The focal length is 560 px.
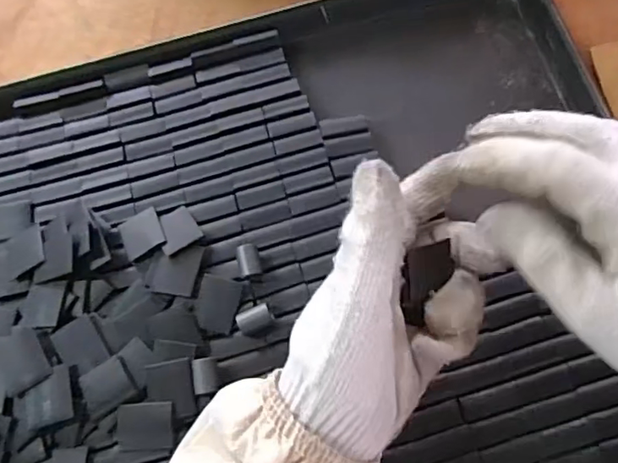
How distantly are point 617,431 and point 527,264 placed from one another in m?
0.142

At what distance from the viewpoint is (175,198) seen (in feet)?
1.257

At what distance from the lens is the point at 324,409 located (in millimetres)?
235

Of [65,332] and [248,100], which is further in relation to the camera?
[248,100]

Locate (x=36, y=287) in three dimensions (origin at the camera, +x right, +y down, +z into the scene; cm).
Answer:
(-17.0, 3.5, 36.6)

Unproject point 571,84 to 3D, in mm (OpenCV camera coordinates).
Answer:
(184, -103, 382)

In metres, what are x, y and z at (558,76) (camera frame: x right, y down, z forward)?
(0.178, -0.111, 0.391)

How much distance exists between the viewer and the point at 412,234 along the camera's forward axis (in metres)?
0.282

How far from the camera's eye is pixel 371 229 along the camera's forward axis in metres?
0.232

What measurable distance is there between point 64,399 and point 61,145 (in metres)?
0.179

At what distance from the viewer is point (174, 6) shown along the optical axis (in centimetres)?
46.4

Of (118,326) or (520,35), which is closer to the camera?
(118,326)

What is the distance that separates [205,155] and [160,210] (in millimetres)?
48

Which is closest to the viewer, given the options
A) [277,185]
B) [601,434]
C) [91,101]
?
[601,434]

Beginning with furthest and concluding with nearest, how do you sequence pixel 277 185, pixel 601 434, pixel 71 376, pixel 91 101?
pixel 91 101, pixel 277 185, pixel 71 376, pixel 601 434

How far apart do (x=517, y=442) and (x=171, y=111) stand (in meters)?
0.313

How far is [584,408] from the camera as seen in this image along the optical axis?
30.8 cm

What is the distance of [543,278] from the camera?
23.1 cm

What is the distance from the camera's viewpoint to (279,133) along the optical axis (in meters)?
0.391

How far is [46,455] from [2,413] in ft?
0.112

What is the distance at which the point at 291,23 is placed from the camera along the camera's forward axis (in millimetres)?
422

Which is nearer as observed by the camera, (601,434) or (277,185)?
(601,434)

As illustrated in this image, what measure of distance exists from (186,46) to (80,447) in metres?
0.275
